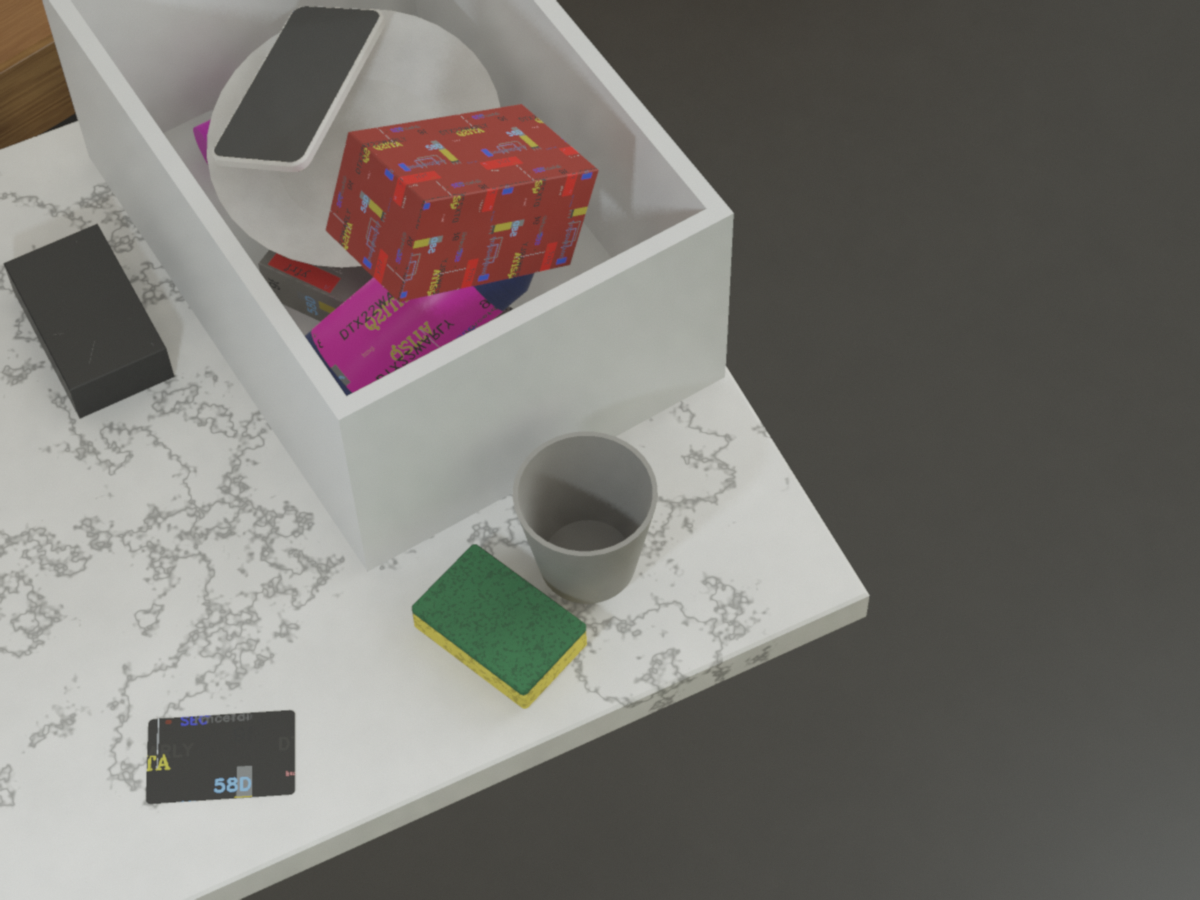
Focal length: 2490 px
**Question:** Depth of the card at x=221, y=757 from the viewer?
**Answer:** 4.7 ft

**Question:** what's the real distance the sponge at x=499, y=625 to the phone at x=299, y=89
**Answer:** 1.2 ft

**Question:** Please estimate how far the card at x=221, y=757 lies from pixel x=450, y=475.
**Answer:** 0.7 ft

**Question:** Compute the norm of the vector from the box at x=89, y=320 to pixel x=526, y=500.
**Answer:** 1.0 ft

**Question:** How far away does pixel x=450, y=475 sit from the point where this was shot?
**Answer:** 4.8 ft

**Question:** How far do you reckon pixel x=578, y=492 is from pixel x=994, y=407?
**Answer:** 3.9 ft

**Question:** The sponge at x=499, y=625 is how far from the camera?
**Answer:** 4.8 ft

